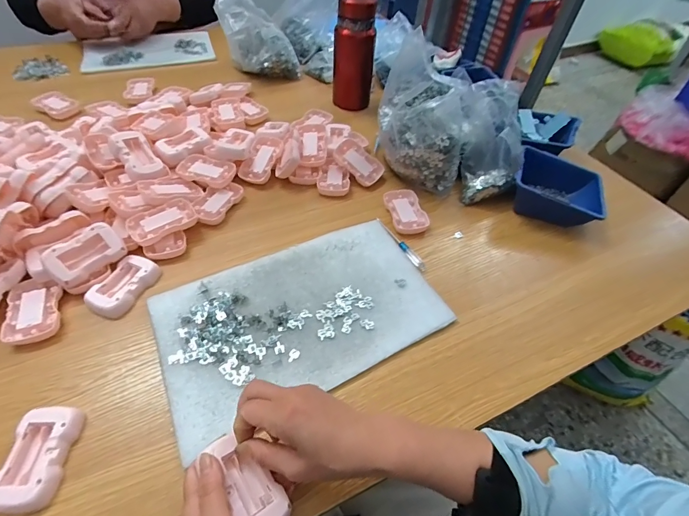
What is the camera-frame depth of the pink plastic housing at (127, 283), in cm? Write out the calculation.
Edge pixels: (95, 313), (152, 261)
Physical span across the view ≈ 10.0 cm
Apparent span = √((152 − 95)² + (313 − 261)²) = 77 px
Focal length ≈ 370 px
Distance = focal length × physical span / apparent span = 370 × 10.0 / 77 = 48.1 cm
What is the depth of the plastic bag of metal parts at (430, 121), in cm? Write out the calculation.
Edge pixels: (422, 32), (389, 166)
Physical span across the view ≈ 22.5 cm
Apparent span = √((422 − 389)² + (166 − 32)²) = 138 px
Distance = focal length × physical span / apparent span = 370 × 22.5 / 138 = 60.3 cm
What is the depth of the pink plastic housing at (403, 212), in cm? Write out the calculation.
Edge pixels: (397, 190), (416, 234)
Physical span across the view ≈ 7.7 cm
Apparent span = √((416 − 397)² + (234 − 190)²) = 48 px
Distance = focal length × physical span / apparent span = 370 × 7.7 / 48 = 59.4 cm
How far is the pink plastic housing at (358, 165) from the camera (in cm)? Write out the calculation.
Edge pixels: (339, 143), (378, 180)
Physical span across the view ≈ 9.2 cm
Apparent span = √((378 − 339)² + (180 − 143)²) = 54 px
Distance = focal length × physical span / apparent span = 370 × 9.2 / 54 = 63.0 cm
